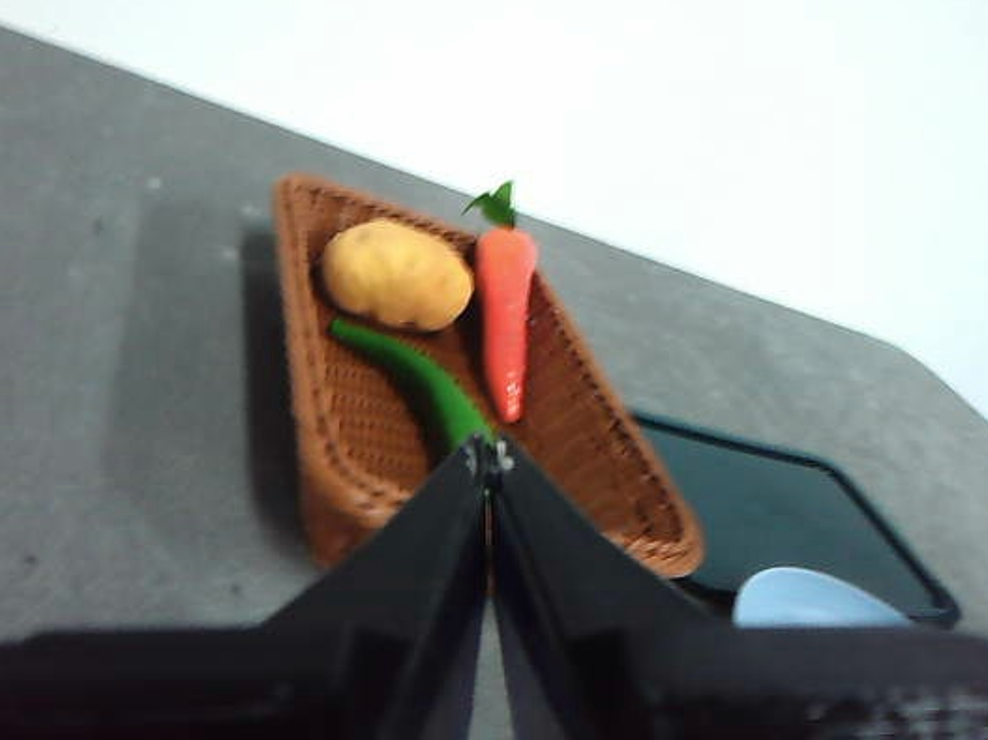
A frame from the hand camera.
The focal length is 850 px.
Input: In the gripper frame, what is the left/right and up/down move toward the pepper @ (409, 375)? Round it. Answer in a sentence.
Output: In the gripper frame, pointing the fingers straight at the pepper @ (409, 375) calls for a shift of 4 cm left and 13 cm down.
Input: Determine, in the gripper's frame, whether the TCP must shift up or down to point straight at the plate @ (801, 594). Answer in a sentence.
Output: To aim directly at the plate @ (801, 594), the end effector must shift, in its own frame, down.
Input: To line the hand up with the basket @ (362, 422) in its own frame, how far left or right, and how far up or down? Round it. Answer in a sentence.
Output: In the gripper's own frame, pointing the fingers straight at the basket @ (362, 422) calls for a shift of 6 cm left and 14 cm down.
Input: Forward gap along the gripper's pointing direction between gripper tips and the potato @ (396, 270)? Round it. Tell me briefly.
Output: Still 35 cm.
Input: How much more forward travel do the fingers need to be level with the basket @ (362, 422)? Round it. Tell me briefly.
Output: Roughly 27 cm ahead of the tips.
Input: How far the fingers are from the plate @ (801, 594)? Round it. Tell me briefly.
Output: About 42 cm straight-line.
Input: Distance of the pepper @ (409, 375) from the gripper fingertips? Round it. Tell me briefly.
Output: Estimated at 33 cm.
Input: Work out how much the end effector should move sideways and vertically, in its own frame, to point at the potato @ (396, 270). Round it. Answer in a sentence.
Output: It's 5 cm left and 9 cm down in the gripper's frame.
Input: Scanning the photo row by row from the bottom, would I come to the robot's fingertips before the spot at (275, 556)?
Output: No.
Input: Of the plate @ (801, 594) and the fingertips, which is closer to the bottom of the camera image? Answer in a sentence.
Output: The plate @ (801, 594) is closer to the bottom edge than the fingertips.
